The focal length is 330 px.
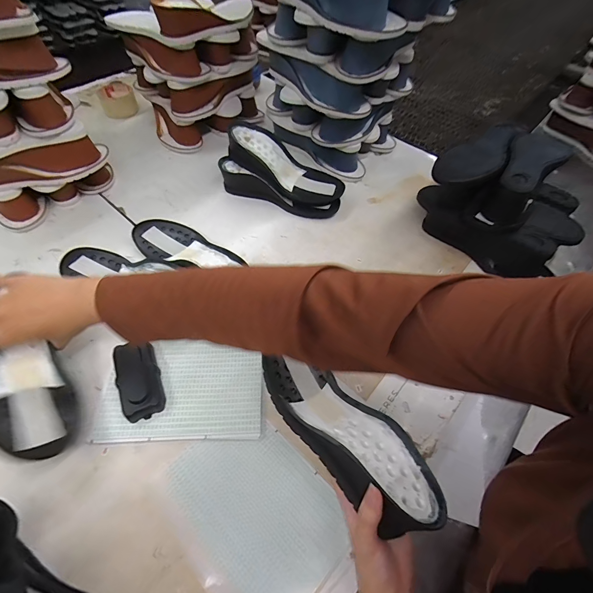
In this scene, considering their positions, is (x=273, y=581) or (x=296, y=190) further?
(x=296, y=190)

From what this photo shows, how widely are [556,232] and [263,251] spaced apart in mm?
503

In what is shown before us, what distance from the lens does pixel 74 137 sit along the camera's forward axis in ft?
1.884

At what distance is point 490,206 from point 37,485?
2.471ft

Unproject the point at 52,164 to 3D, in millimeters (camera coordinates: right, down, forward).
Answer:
(-430, -232, 575)

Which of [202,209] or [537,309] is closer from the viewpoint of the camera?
[537,309]

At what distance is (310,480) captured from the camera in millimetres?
383

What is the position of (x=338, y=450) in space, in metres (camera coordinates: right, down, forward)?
(0.041, 0.148, 0.313)

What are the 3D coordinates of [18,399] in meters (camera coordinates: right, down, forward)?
(-0.323, 0.120, 0.379)

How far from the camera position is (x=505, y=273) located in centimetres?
57.5

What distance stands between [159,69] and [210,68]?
105 millimetres

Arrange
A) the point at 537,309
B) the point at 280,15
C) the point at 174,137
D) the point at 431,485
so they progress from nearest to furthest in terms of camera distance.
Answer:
1. the point at 537,309
2. the point at 431,485
3. the point at 280,15
4. the point at 174,137

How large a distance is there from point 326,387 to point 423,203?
394 millimetres

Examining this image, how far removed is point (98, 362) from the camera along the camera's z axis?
1.529 feet

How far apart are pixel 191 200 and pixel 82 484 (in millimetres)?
502

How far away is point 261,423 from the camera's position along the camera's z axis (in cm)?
41.4

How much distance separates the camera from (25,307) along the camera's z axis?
0.354 meters

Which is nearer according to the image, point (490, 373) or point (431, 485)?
point (490, 373)

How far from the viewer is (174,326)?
1.136 ft

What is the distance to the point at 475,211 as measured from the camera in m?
0.580

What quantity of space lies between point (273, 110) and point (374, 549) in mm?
795

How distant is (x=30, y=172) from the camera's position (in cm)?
55.9

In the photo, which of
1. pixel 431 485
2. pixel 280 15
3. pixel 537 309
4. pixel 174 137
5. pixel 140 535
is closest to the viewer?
pixel 537 309
